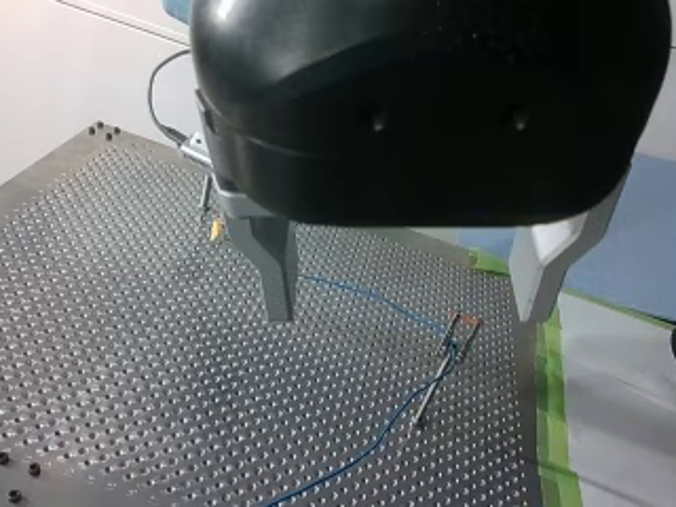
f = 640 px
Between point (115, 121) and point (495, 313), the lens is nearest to point (495, 313).
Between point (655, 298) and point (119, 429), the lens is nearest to point (119, 429).
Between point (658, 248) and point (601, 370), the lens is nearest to point (601, 370).
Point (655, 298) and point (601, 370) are 0.296 metres apart.
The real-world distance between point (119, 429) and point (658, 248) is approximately 1.077 metres.
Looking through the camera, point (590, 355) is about 0.983 metres away.
